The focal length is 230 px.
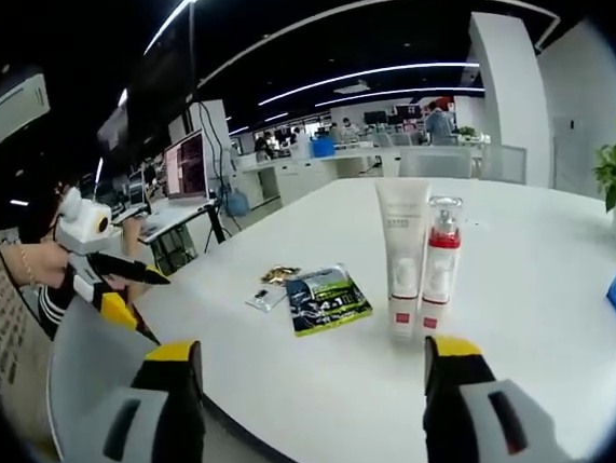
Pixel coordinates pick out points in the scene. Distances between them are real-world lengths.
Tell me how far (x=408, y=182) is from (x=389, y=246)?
0.252 ft

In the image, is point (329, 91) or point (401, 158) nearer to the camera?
point (401, 158)

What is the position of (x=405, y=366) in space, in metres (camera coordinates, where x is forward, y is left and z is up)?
(0.211, -0.112, -0.155)

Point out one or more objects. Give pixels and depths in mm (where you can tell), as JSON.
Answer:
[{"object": "green-and-black sachet", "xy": [327, 298], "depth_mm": 358}, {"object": "small clear packet", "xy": [259, 298]}, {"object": "gold packet", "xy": [279, 273], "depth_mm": 461}, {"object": "red-collared pump bottle", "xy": [438, 264], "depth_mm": 190}, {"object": "white tube", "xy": [401, 258], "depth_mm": 242}, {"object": "white counter", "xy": [530, 349]}]

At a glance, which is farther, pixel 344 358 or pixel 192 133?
pixel 192 133

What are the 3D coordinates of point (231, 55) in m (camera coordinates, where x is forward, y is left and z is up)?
(2.630, 1.217, 2.786)

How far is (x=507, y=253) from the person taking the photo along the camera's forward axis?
0.336m

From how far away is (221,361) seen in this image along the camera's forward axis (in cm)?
26.7

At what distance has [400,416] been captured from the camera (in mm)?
155

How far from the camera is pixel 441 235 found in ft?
0.706

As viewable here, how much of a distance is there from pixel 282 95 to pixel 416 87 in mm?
3360

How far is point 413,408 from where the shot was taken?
0.158 m

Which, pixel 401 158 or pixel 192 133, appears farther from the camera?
pixel 401 158

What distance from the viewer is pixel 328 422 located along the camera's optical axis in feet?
0.552

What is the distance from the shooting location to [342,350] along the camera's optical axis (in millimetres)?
258

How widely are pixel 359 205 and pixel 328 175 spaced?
7.143 feet

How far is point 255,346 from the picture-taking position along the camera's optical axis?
0.288 m

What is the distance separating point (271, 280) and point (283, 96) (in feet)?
18.251
